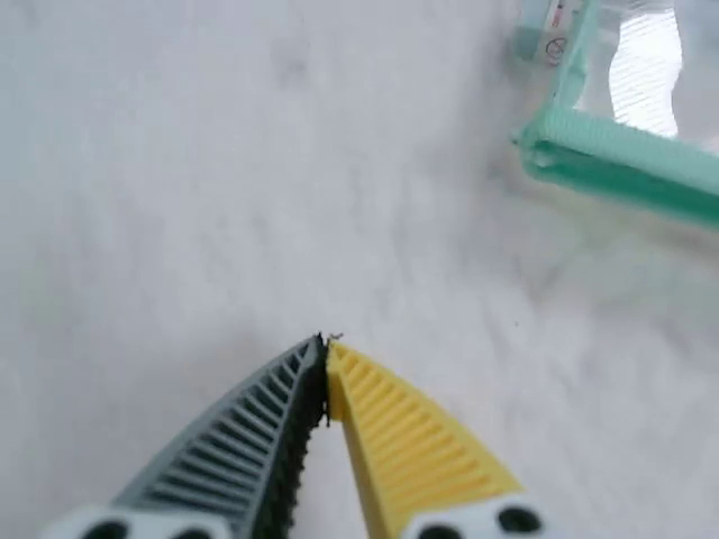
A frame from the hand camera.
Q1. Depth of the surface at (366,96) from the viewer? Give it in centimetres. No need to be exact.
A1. Around 20 centimeters

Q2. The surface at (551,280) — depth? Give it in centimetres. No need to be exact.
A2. Around 16 centimeters

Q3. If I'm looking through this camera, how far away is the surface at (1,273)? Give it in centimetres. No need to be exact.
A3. Around 19 centimeters

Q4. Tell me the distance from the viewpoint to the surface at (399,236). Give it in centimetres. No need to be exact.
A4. Around 18 centimeters

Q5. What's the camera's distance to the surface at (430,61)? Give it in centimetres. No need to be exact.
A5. Around 20 centimeters

